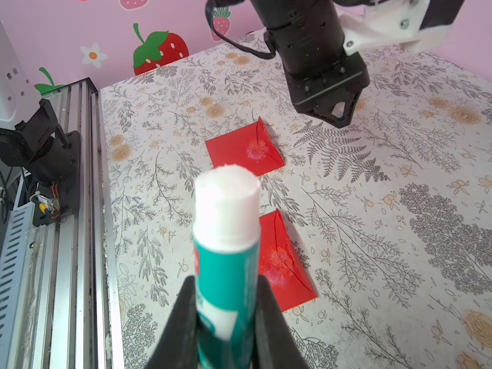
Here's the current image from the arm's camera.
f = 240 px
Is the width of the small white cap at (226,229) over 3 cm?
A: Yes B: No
B: No

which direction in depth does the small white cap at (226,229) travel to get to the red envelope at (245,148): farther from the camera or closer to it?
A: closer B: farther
B: farther

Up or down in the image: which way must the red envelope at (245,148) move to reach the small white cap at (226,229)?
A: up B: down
B: down

